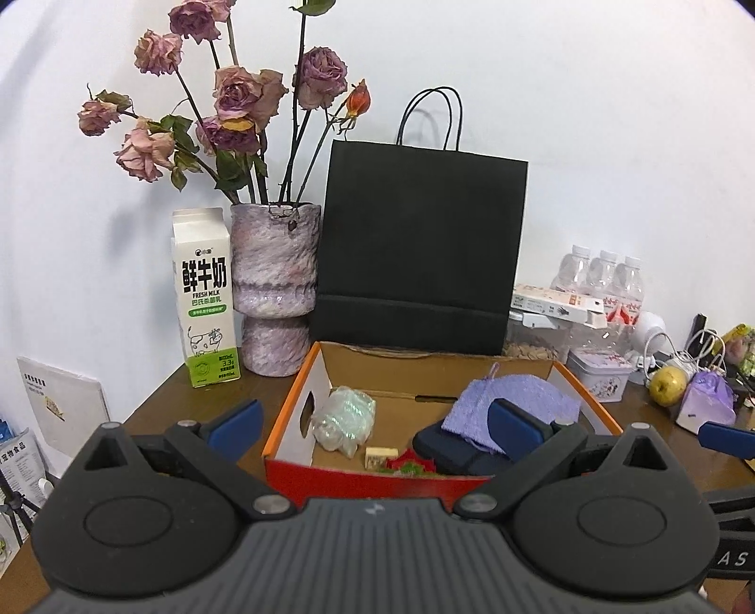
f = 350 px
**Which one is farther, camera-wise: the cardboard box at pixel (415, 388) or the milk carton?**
the cardboard box

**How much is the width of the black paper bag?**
249 millimetres

